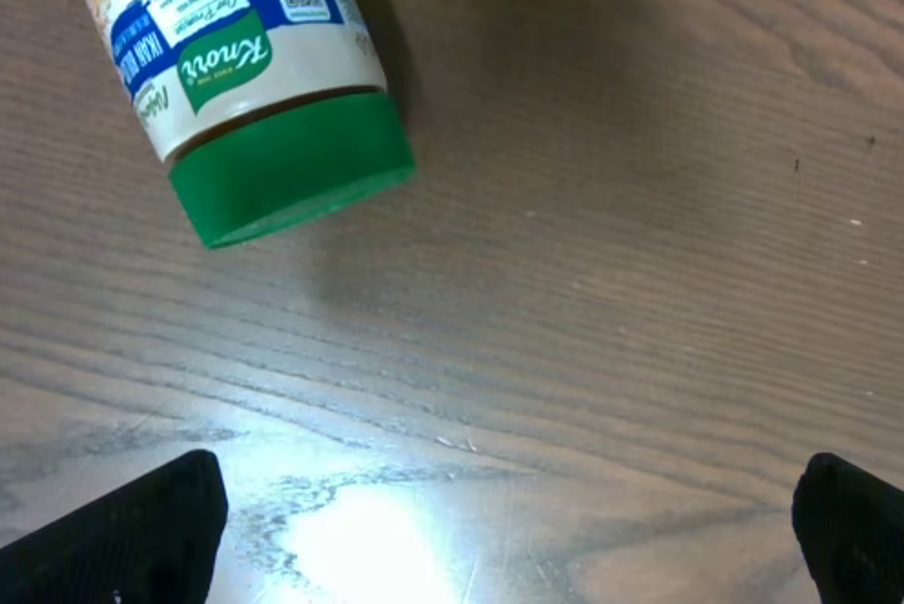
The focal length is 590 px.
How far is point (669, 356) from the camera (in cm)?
24.2
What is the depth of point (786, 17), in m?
0.242
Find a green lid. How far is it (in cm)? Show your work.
Location: (296, 170)
Endpoints: (182, 203), (402, 130)
Span in pixels = √((402 - 182)² + (203 - 130)²) = 232 px
True span ≈ 6.2 cm
Depth = focal length × true span / span in pixels = 590 × 6.2 / 232 = 15.8 cm
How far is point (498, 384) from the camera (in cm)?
22.8
